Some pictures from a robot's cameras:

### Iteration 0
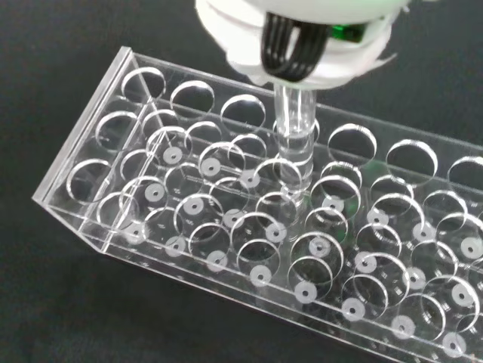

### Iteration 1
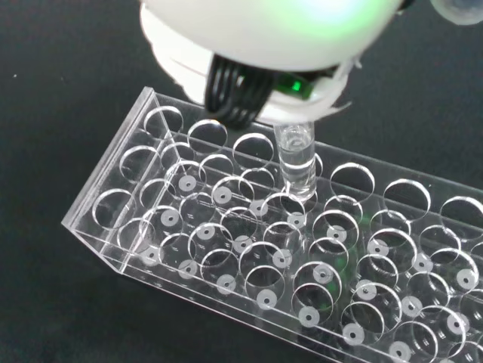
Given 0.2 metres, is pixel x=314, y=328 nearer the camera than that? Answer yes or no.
no

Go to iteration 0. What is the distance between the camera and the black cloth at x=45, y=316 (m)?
~0.235 metres

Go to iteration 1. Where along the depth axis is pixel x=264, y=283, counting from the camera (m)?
~0.256 metres

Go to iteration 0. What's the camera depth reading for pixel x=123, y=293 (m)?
~0.238 metres

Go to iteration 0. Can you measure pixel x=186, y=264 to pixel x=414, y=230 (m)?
~0.120 metres

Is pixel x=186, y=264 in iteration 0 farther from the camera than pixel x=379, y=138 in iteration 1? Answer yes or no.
no

